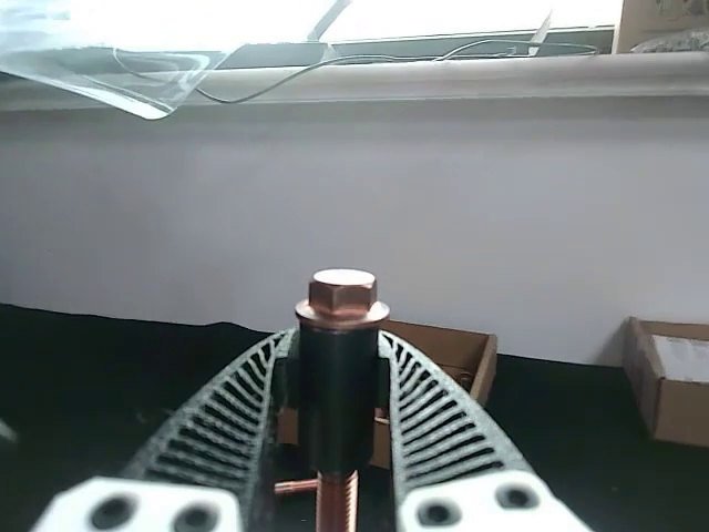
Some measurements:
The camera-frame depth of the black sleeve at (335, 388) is twelve centimetres.
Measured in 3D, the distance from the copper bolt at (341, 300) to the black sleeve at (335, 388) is two centimetres.
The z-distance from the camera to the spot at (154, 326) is sixty-three centimetres.
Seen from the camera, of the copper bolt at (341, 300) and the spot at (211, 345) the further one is the spot at (211, 345).
